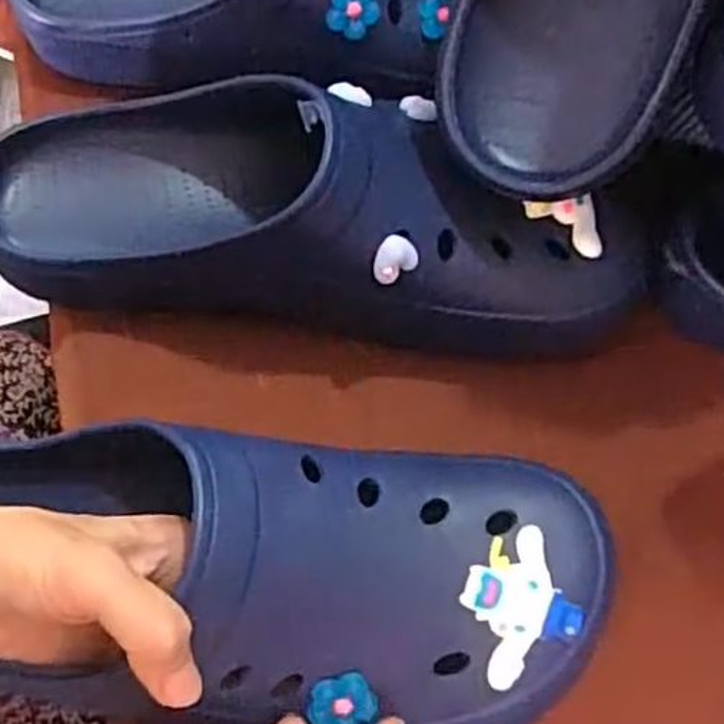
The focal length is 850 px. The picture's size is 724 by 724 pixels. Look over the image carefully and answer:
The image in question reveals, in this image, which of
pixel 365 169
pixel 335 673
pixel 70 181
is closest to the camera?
pixel 335 673

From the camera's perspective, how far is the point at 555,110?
34.9 centimetres

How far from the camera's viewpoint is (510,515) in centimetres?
33.2

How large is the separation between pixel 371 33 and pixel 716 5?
152 millimetres

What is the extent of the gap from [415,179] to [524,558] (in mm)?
157

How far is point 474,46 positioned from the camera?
0.344 metres

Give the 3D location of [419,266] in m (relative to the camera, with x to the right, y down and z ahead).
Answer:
(0.022, -0.039, 0.352)

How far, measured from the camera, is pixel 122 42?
41.3cm

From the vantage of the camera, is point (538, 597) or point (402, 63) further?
point (402, 63)

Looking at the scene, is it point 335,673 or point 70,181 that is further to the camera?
point 70,181

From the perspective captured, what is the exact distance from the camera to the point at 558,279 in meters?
0.375

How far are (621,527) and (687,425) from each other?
0.194ft

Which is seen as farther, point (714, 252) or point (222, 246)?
point (714, 252)

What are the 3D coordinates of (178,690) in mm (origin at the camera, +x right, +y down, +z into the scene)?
(-58, 102, 262)

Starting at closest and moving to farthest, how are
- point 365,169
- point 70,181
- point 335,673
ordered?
point 335,673
point 365,169
point 70,181

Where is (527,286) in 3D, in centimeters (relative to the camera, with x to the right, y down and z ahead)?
(6.9, -3.3, 37.3)

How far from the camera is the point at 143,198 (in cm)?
40.0

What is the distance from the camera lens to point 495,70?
34.6 centimetres

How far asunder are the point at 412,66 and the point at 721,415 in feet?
0.728

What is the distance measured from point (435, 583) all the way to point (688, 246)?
0.639 ft

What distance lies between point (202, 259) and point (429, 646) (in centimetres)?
17.8

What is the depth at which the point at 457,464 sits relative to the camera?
347mm

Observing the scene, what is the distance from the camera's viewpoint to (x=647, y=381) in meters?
0.425
